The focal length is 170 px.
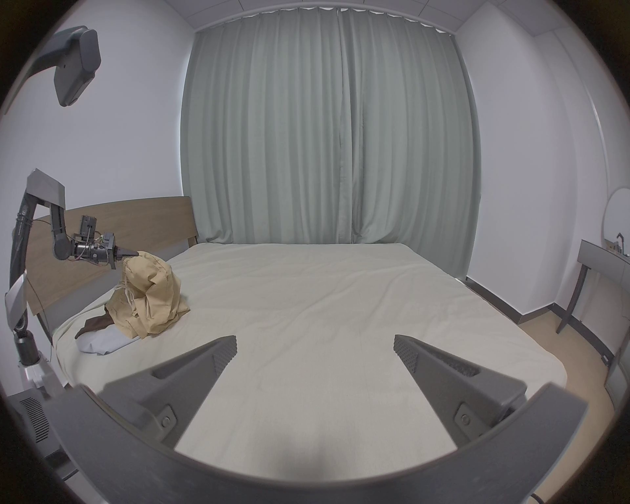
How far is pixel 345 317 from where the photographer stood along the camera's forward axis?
20.78 inches

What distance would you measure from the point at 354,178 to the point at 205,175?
131.0cm

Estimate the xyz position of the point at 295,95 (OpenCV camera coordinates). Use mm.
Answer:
(-154, -1290, 1084)

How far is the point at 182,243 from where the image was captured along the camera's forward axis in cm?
131.9

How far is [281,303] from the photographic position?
616mm

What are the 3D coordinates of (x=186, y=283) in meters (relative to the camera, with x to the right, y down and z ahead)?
(-0.653, 0.159, 0.737)

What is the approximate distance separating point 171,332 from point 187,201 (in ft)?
4.46

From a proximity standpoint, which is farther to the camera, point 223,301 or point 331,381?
point 223,301

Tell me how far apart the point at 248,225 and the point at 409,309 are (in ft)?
4.60

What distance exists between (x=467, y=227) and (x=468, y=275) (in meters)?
0.50

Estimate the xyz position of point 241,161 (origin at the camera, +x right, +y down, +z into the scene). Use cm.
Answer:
(-63.1, -78.8, 130.4)

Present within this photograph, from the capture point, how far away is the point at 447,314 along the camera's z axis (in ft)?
1.61

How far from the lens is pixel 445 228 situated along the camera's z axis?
1.32 metres

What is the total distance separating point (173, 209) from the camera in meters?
1.16

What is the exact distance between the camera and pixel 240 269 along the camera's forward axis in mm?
926

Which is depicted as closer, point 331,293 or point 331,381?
point 331,381

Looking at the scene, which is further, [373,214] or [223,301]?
[373,214]

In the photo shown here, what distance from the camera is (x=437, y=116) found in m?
1.02

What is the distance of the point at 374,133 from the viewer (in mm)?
1142

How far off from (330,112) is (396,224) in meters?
1.09

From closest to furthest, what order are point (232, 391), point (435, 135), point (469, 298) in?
point (232, 391), point (469, 298), point (435, 135)

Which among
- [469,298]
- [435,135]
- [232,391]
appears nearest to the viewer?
[232,391]

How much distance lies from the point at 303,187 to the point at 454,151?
140.1 centimetres
